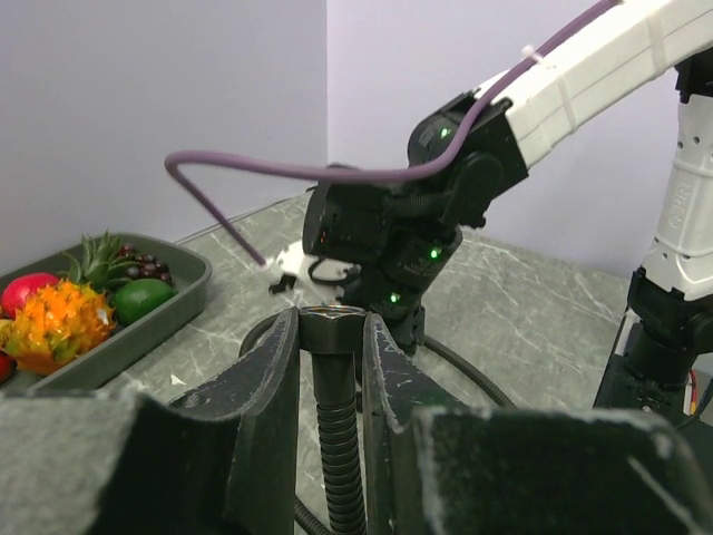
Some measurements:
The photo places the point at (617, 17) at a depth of 29.7 cm.
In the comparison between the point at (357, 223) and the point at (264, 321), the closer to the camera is the point at (357, 223).
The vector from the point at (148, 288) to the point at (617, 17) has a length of 57.7 cm.
